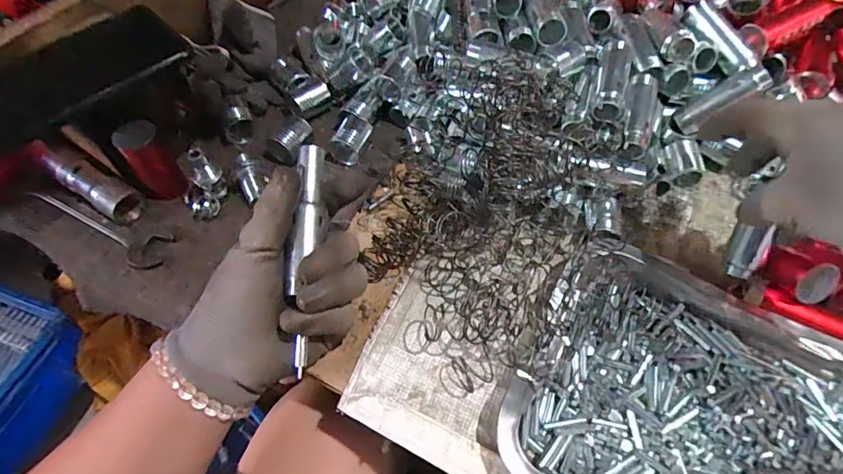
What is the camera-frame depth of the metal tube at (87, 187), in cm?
37.5
